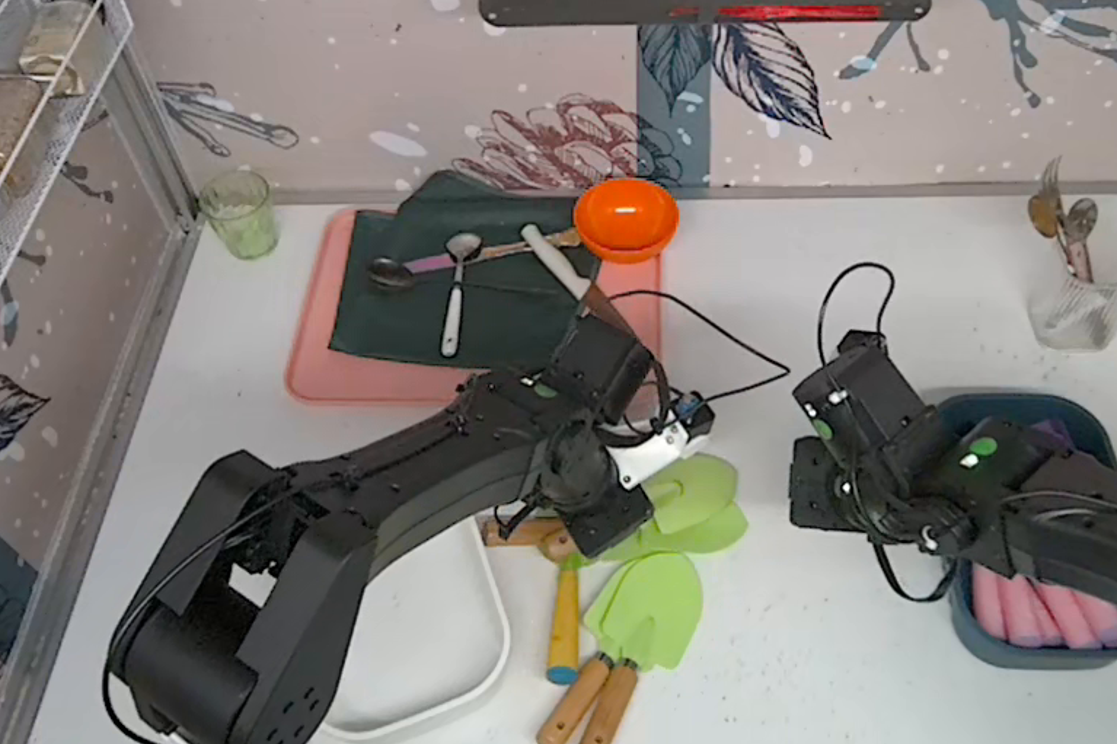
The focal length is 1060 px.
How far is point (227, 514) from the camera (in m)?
0.503
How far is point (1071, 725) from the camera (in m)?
0.848
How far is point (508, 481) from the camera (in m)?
0.636
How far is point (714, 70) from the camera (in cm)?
117.6
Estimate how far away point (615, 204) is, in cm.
115.7
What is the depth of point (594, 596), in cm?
90.6
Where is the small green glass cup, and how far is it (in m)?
(242, 201), 1.179 m
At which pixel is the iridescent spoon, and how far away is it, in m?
(389, 271), 1.144 m
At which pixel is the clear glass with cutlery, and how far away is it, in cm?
(1071, 309), 104.2 cm
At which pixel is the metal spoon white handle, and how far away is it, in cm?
(462, 248), 117.1 cm
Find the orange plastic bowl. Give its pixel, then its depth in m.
(621, 217), 1.171 m
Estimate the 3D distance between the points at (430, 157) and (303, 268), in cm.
19.5
